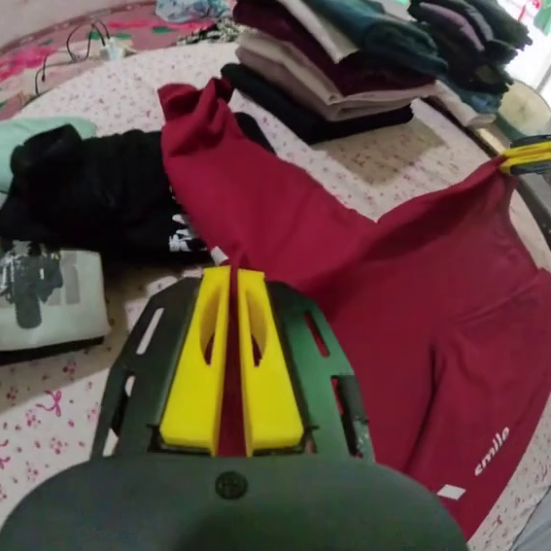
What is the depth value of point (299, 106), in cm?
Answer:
37.5cm.
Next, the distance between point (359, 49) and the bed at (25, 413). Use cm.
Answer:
52.6cm.
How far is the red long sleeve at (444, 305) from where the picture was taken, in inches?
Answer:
11.7in.
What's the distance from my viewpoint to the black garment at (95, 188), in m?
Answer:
0.168m.
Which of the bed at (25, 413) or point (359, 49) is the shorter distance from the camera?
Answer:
The bed at (25, 413).
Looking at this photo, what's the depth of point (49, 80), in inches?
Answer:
18.6in.
